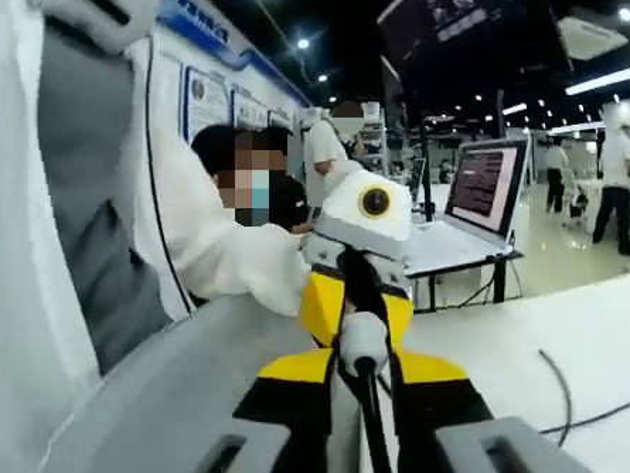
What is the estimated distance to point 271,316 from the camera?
0.344 m

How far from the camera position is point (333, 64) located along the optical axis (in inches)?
157.95

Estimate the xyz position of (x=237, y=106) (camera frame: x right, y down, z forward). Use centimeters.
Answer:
(-79.4, -122.2, 262.7)

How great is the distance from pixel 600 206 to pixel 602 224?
0.233 meters

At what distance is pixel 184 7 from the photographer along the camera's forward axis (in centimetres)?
163.7

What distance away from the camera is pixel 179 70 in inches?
68.04

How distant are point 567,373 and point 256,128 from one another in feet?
10.704

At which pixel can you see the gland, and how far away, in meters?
(364, 337), 0.120 meters

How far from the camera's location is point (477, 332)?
506mm

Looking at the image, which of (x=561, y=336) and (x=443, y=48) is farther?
(x=443, y=48)

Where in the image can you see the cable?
(375,446)

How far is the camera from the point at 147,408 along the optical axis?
0.175 m

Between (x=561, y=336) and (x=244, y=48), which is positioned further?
(x=244, y=48)

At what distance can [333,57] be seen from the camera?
3.829m

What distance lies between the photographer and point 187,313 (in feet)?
0.966

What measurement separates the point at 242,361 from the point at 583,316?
0.651 m

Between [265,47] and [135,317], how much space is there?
3834 millimetres

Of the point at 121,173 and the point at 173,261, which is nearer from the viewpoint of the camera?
the point at 121,173

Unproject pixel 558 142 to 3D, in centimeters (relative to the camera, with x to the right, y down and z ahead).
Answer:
(435.2, -170.1, 386.6)
